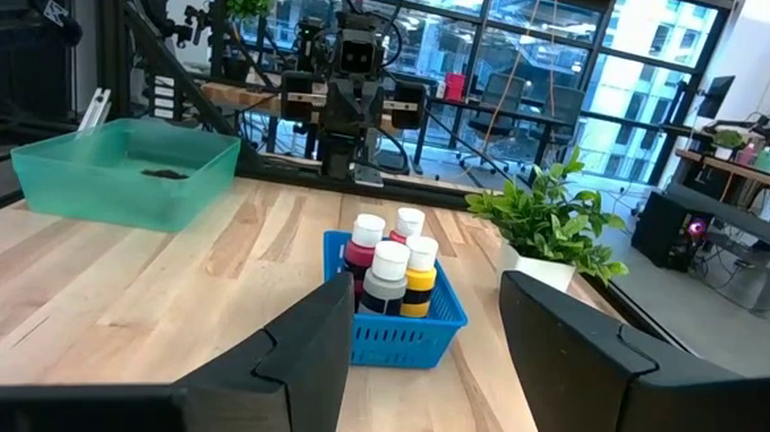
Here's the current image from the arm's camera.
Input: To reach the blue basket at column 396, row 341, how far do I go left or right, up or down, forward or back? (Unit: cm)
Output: Left by 1.2 cm, down by 14.9 cm, forward by 18.8 cm.
